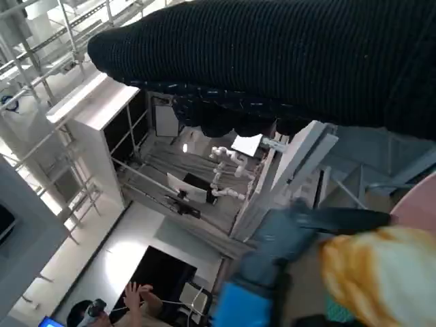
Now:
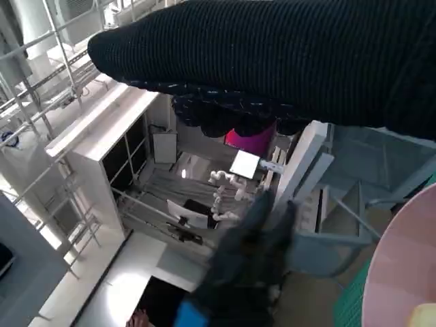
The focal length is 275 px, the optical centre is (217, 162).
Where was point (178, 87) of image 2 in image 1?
on the gripper
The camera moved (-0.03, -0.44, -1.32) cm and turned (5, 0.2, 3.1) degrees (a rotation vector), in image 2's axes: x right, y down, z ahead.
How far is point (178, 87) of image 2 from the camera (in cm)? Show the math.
Match in image 1: it moves with the camera, so can't triangulate
Depth: about 9.1 cm
